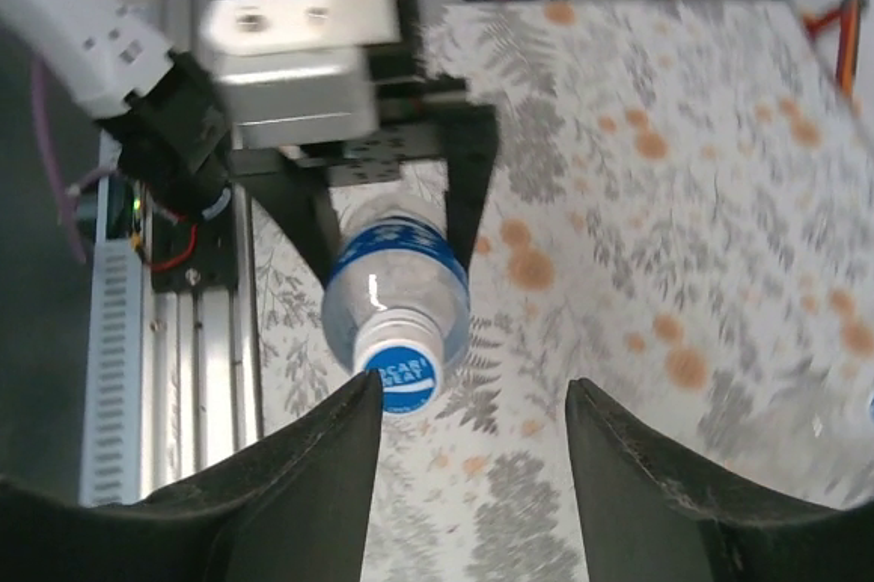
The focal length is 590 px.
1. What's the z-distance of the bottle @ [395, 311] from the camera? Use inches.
8.3
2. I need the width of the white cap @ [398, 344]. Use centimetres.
2.9
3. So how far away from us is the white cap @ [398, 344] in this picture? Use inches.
7.5
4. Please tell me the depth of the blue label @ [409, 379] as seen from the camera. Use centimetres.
19.4
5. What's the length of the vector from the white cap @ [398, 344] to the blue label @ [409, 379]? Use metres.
0.012
